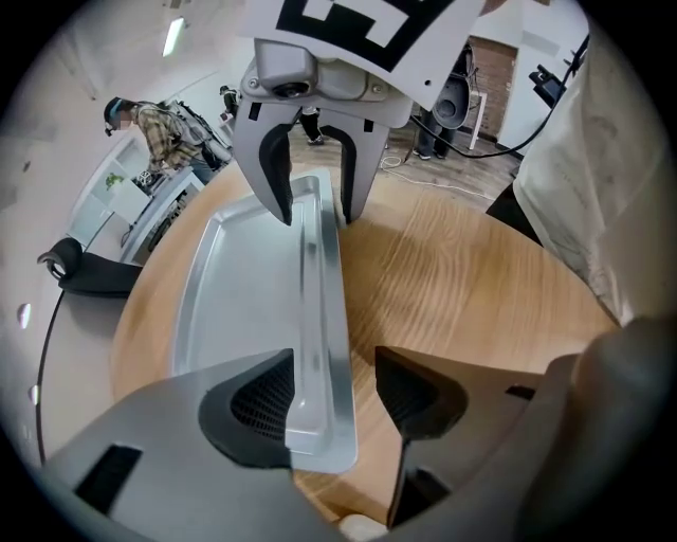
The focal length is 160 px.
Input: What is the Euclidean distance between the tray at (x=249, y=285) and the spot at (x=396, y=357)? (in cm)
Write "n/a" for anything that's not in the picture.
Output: 15.2 cm
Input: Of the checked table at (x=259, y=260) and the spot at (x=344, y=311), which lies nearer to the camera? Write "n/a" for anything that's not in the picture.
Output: n/a
